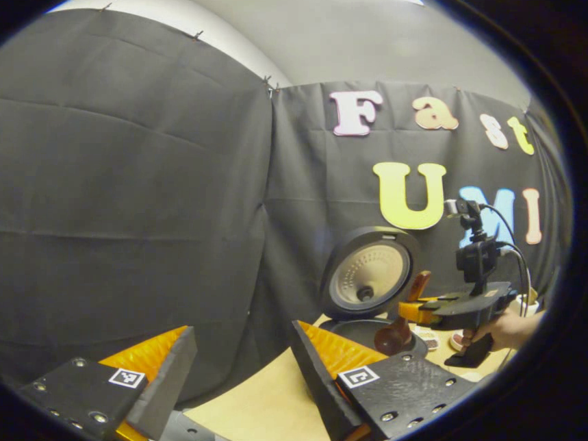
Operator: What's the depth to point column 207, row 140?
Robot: 30.8 inches
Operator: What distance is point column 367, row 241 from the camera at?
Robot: 19.1 inches
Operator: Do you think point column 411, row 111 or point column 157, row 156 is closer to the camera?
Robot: point column 157, row 156
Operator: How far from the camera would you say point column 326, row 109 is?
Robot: 44.7 inches
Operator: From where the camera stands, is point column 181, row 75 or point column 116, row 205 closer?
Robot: point column 116, row 205
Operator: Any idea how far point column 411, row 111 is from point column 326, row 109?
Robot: 19.9 inches
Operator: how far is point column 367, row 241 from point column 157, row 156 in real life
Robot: 26.9 inches
